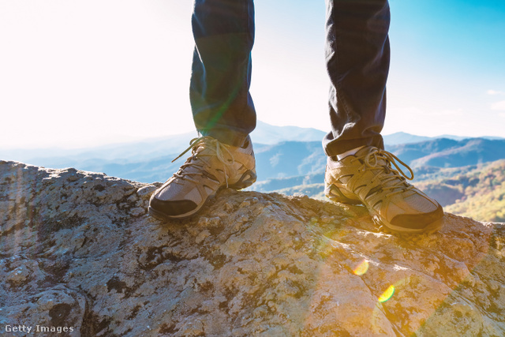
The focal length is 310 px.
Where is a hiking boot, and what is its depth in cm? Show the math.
Position in the image: (381, 190)
Edges: (327, 159), (441, 225)
Span in pixels = √((441 - 327)² + (225 - 159)²) = 132 px
Real span ≈ 27.6 cm
Distance from the camera = focal length × real span / span in pixels = 310 × 27.6 / 132 = 64.8 cm
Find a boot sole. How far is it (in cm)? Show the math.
Position in the image: (376, 219)
Edges: (324, 193), (436, 231)
Span in pixels = √((436 - 324)² + (231 - 193)²) = 118 px
Real span ≈ 24.5 cm
Distance from the camera = focal length × real span / span in pixels = 310 × 24.5 / 118 = 64.4 cm
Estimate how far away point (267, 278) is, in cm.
48.4
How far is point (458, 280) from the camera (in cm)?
51.5
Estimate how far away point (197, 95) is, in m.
0.768
